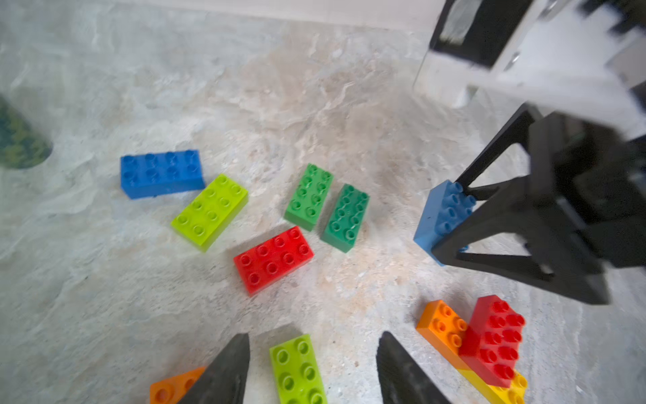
Placing a thin print of this photo face up on a lightbox and looking down, which side would the lime brick at (209, 209) appear on: right or left?
A. right B. left
-> B.
If this image were split down the middle into two tiles, which tile would lack the lime brick at (209, 209), right or left?
A. left B. right
-> B.
If the camera had to face the blue brick at (160, 173) squarely, which way would it rotate, right or left?
A. right B. left
-> B.
